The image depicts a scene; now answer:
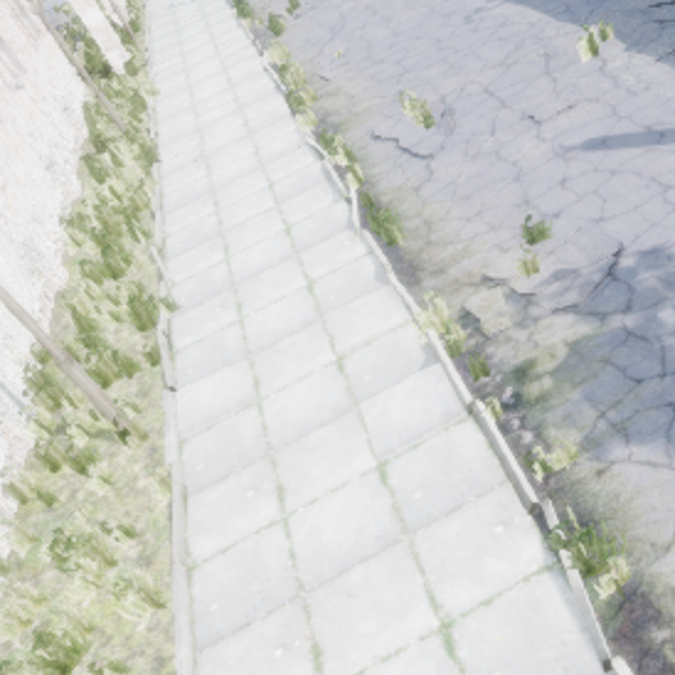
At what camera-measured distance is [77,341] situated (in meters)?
12.2

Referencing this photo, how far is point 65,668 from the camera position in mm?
7308

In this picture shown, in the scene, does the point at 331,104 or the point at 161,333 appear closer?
the point at 161,333

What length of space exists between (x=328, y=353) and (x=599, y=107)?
5.58 meters

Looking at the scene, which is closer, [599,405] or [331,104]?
[599,405]

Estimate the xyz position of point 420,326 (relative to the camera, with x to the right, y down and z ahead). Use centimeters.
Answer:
(99, -11, 898)

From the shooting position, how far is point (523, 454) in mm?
6714

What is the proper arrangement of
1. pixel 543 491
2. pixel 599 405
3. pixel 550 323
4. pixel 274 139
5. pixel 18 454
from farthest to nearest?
1. pixel 274 139
2. pixel 18 454
3. pixel 550 323
4. pixel 599 405
5. pixel 543 491

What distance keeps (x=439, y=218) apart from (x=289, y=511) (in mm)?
4879

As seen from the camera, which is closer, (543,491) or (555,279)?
(543,491)

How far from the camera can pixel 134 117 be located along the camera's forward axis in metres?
21.2

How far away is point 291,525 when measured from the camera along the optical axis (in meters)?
7.44

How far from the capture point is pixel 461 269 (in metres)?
9.50

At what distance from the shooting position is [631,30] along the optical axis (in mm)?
12707

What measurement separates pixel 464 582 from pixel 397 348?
3371 millimetres

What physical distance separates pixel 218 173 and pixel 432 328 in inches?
336

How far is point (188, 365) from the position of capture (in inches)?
420

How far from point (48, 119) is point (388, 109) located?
9229 mm

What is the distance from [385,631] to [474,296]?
13.4 ft

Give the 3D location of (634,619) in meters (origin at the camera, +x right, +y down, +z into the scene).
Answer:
(2.04, 1.95, 5.04)

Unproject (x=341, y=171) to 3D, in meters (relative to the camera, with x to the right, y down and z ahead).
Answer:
(0.19, -2.72, 13.48)

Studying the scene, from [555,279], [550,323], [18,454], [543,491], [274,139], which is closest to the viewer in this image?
[543,491]

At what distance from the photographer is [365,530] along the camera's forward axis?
694cm
